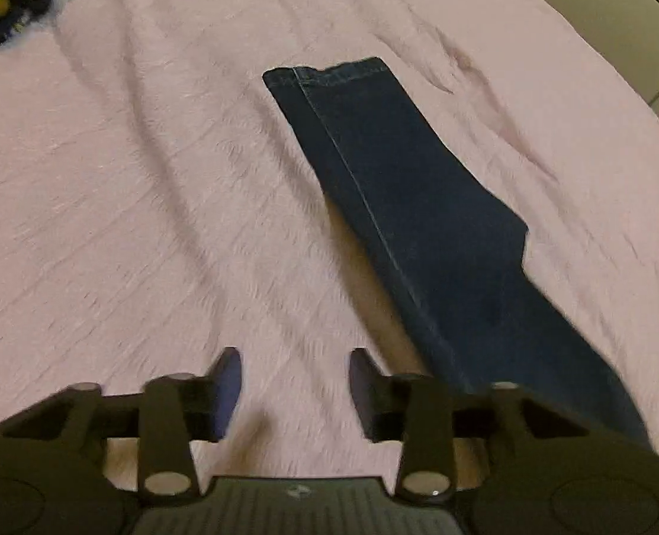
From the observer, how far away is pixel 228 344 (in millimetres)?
225

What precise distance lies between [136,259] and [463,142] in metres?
0.28

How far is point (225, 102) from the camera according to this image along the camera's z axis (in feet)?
0.95

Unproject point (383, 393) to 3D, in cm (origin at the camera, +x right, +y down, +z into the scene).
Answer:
(1.3, 3.0, 10.4)

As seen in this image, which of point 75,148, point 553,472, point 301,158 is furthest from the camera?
point 301,158

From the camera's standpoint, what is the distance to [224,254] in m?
0.24

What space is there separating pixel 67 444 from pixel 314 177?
242mm

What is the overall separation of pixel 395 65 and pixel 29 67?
1.008 feet

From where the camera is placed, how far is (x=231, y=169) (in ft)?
0.88

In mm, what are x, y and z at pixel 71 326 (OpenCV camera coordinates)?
(-130, 30, 196)

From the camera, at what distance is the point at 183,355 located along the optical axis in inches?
8.41

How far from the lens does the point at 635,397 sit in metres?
0.33

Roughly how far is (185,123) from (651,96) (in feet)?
5.38

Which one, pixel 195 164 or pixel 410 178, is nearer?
pixel 195 164

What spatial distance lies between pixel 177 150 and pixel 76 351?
0.14m

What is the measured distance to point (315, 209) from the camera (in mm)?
278

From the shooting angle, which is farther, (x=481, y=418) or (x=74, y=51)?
(x=74, y=51)

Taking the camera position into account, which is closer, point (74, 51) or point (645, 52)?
point (74, 51)

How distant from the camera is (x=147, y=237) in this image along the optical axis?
0.23 meters

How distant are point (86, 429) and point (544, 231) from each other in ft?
1.22

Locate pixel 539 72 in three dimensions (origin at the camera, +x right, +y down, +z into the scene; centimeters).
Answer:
(26.9, -24.5, 47.8)

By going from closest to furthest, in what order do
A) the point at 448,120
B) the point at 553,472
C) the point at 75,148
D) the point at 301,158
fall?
the point at 553,472
the point at 75,148
the point at 301,158
the point at 448,120

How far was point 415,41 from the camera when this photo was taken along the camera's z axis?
1.312 ft
